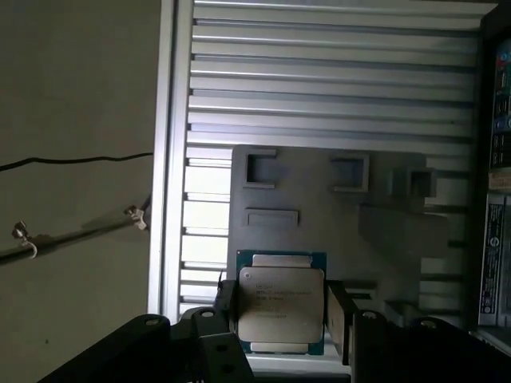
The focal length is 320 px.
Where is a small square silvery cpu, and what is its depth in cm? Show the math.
Position in the image: (281, 295)
Edges: (278, 352), (282, 252)
Size in pixels = sqrt((282 - 278)^2 + (352 - 252)^2) = 100 px
Real size ≈ 5.0 cm
Distance = focal length * real size / size in pixels = 320 * 5.0 / 100 = 16.0 cm
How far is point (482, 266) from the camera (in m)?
0.338
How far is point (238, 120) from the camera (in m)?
0.359
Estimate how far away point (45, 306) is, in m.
1.210
